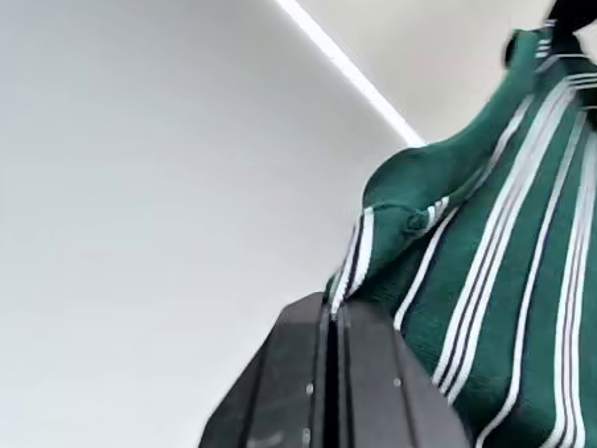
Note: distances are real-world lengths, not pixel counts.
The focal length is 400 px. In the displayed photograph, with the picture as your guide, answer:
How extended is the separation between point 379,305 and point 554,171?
0.154 m

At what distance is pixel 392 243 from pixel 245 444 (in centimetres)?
5.3

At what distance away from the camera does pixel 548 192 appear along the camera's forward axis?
0.560 ft

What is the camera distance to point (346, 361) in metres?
0.066

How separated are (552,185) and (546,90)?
0.075m

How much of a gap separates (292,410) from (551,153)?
0.190 metres

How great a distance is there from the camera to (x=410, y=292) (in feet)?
0.320

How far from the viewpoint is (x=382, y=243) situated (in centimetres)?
8.9

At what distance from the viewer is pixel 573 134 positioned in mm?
212

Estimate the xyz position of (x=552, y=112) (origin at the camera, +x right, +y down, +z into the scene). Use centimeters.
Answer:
(13.6, -5.9, 21.0)

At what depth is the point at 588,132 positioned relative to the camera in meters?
0.224

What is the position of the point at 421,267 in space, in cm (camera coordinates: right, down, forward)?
(3.3, 1.2, 10.3)

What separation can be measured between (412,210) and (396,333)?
3.8 cm

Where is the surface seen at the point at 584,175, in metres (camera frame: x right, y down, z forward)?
(0.149, -0.025, 0.201)

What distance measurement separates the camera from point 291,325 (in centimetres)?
7.5

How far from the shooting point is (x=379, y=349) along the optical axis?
0.067m

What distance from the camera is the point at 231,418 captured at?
60 millimetres
